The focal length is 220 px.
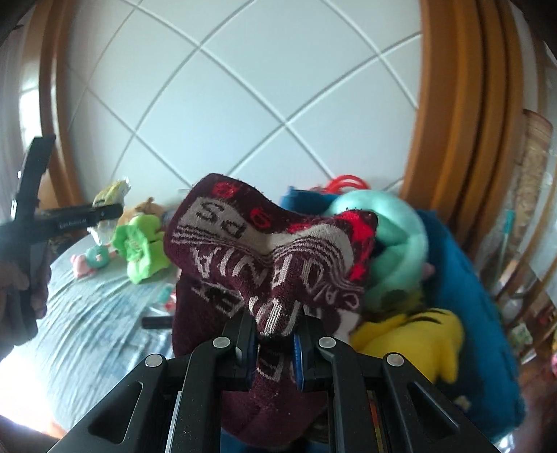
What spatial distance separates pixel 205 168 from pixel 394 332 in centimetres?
78.8

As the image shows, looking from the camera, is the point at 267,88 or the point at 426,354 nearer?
the point at 426,354

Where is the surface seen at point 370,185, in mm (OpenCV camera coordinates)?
(346, -159, 782)

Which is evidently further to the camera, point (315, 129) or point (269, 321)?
point (315, 129)

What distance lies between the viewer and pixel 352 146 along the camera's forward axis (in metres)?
0.717

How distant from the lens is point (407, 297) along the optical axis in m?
0.386

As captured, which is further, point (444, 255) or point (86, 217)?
point (444, 255)

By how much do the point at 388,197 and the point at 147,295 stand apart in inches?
28.62

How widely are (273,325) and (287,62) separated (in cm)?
76.1

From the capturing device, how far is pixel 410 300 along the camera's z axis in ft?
1.322

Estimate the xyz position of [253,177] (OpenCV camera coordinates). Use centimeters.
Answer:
(-9.1, -18.1, 80.8)

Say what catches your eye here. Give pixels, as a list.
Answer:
- knitted maroon sock (268, 261)
- blue bin (470, 283)

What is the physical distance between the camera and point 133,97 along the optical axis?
0.639m

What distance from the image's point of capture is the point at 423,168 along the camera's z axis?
611 millimetres

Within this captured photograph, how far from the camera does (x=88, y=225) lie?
0.151m

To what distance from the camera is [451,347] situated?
22.8 cm

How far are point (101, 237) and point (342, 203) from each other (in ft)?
1.500

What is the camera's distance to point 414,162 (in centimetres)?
61.1
